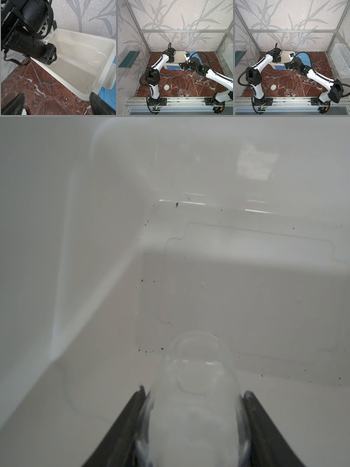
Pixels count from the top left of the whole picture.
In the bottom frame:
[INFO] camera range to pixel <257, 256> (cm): 22.2
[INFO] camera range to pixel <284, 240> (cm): 21.6
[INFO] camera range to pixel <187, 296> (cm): 23.9
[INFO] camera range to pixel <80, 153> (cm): 13.3
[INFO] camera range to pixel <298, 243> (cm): 21.3
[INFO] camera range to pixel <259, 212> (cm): 22.0
